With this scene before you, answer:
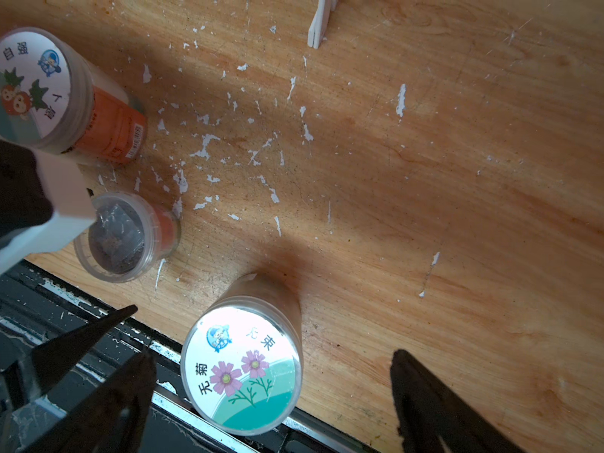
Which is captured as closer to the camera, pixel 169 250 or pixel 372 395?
pixel 169 250

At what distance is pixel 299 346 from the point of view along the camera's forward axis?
0.570 ft

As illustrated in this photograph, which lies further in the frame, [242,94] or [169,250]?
[242,94]

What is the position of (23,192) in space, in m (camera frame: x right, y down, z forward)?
(-0.112, -0.013, 0.088)

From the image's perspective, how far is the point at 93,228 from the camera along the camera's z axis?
0.601 feet

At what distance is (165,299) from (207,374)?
118 millimetres

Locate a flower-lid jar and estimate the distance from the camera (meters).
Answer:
(241,369), 0.167 meters

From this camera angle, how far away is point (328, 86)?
24.6 centimetres

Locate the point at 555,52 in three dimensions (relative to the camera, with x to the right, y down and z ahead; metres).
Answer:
(0.218, -0.142, 0.249)

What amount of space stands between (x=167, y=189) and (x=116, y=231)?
0.07 meters

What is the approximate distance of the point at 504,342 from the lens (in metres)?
0.26

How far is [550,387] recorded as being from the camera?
0.26m

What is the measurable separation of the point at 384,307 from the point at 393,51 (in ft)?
0.74

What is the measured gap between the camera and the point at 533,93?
0.25 meters

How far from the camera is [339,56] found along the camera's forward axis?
0.804 feet

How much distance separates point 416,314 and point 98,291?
326 mm

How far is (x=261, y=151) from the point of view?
0.25 metres

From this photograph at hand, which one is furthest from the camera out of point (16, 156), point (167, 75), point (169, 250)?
point (167, 75)
